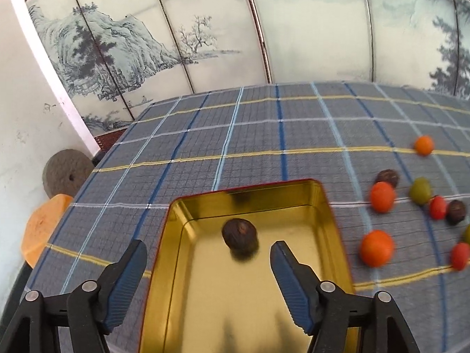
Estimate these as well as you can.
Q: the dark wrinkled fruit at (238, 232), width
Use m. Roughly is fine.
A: 0.04 meters
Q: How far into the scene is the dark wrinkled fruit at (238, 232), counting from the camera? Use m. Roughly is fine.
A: 0.22 meters
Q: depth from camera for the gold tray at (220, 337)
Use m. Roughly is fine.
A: 0.17 meters
